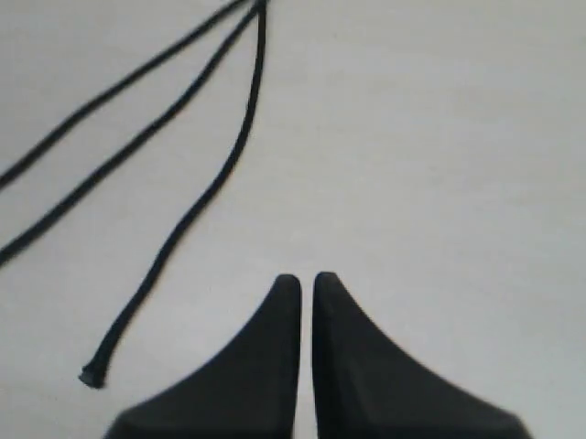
Depth check: is the spot at pixel (x=310, y=262) in front of the spot at pixel (x=14, y=148) from the camera's point of view? Answer: Yes.
From where this photo was taken, how far away is the spot at pixel (x=195, y=95) in centimeters? Answer: 37.2 cm.
What distance separates the spot at pixel (x=505, y=272) from the camera in centimeters? Answer: 27.3 cm.
Find the depth of the spot at pixel (x=438, y=170). Use centimeters. Answer: 31.5 cm.
What's the camera depth reading for the spot at pixel (x=225, y=135) in centimeters? Answer: 34.7 cm.
